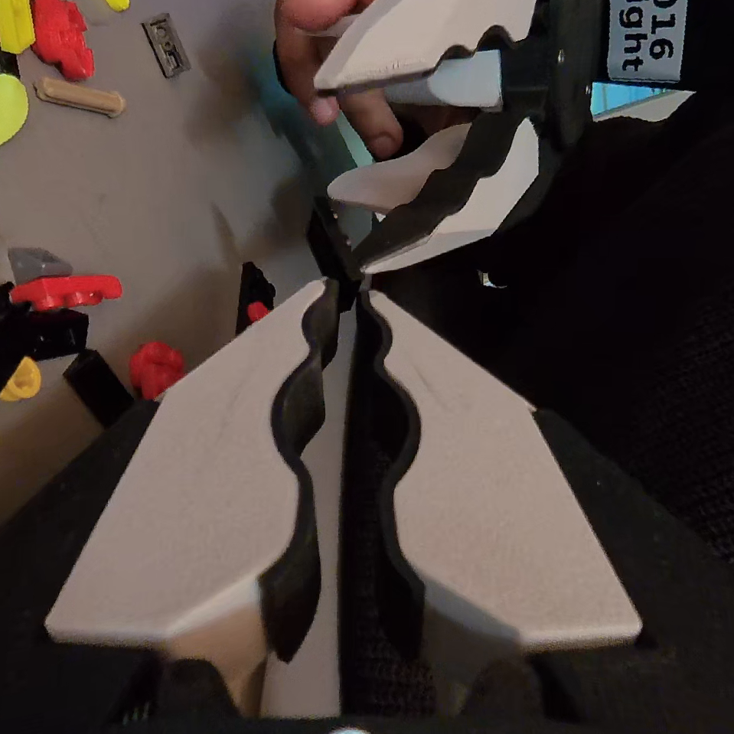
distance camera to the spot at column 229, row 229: 20 cm
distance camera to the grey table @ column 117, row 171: 15 cm
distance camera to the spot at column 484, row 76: 21 cm
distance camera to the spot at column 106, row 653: 6 cm
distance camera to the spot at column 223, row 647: 7 cm
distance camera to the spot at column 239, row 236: 21 cm
